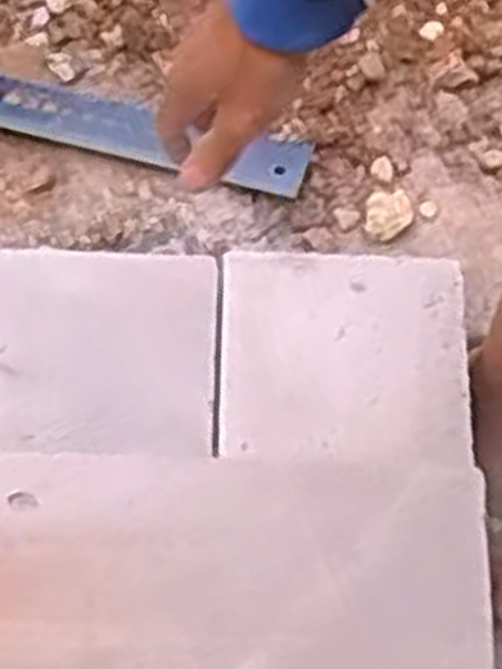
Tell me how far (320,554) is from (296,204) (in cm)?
46.1

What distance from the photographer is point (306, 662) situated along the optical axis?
700mm

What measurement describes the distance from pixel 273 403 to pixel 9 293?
23.3 cm

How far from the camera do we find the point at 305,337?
0.898 meters

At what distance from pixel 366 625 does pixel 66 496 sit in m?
0.213

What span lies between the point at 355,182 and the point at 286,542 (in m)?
0.483

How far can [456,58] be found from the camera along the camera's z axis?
1153 mm

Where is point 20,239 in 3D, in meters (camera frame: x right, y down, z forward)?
(-0.229, -0.094, 1.089)

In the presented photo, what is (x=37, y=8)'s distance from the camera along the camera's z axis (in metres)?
1.178

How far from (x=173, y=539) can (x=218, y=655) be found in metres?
0.080

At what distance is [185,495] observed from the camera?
73.6 cm

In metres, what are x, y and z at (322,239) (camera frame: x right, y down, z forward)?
(0.069, -0.093, 1.089)

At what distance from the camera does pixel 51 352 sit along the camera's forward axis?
88.1 centimetres

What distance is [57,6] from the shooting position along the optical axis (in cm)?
117.6

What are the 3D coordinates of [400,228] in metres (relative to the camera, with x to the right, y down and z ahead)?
(0.145, -0.103, 1.094)

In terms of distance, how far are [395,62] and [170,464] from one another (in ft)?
1.903

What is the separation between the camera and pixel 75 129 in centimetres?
111.6

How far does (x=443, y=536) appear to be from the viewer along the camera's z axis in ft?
2.413
